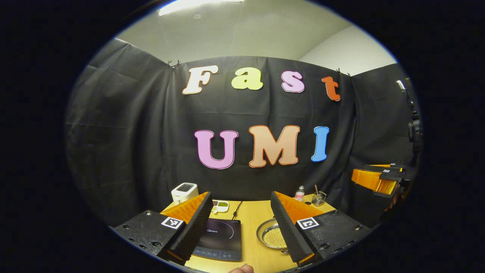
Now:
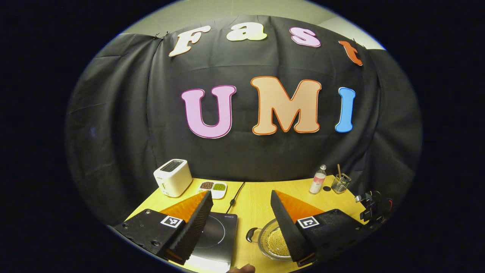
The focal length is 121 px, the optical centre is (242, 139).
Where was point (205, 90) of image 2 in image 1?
[214, 132]
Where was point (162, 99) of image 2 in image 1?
[177, 133]
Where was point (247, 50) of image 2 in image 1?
[247, 100]
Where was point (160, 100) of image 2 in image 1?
[175, 133]
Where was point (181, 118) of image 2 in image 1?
[193, 152]
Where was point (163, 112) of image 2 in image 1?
[177, 144]
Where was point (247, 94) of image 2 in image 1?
[246, 137]
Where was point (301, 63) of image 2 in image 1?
[286, 111]
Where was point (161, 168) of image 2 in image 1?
[177, 189]
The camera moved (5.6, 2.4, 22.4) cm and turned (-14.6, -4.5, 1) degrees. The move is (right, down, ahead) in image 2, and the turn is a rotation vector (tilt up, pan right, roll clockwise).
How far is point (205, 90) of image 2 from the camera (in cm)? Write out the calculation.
Same point in image 1: (214, 132)
Lens distortion: too large to triangulate
Depth ≈ 52.4 cm
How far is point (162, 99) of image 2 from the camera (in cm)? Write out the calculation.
Same point in image 1: (177, 133)
Lens distortion: too large to triangulate
Depth ≈ 55.8 cm
